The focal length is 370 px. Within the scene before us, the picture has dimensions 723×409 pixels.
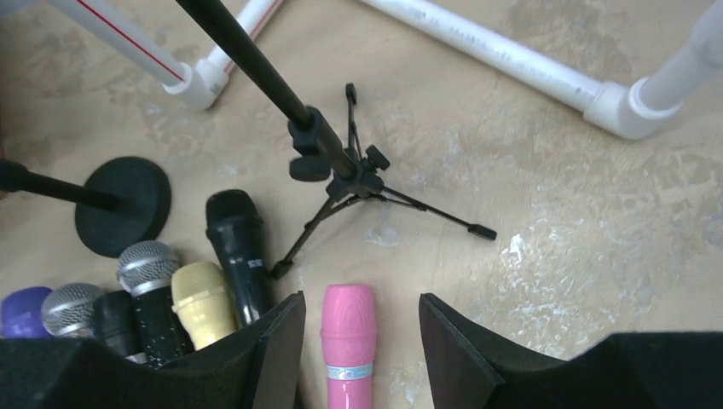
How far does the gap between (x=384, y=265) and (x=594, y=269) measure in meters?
0.167

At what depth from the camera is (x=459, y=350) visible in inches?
3.24

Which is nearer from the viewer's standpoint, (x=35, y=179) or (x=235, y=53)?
(x=235, y=53)

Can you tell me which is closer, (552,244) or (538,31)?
(552,244)

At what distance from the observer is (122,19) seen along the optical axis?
285 millimetres

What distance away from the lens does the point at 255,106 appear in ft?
1.274

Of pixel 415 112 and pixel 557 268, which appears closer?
pixel 557 268

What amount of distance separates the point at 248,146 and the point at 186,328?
18.1 centimetres

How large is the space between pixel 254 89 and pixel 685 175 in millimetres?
398

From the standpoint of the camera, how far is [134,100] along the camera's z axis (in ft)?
1.401

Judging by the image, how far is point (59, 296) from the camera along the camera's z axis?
33.7cm

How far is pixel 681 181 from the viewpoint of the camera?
0.937 ft

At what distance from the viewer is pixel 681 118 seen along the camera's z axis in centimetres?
29.5

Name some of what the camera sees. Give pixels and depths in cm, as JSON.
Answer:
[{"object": "tripod legs", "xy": [375, 192], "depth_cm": 29.1}]

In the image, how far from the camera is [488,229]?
302 mm

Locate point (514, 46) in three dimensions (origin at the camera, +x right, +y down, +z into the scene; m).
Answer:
(0.124, -0.137, 0.310)

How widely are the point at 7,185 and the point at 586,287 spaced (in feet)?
1.491

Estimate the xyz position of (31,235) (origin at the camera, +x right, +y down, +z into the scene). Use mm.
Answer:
(-383, 30, 417)
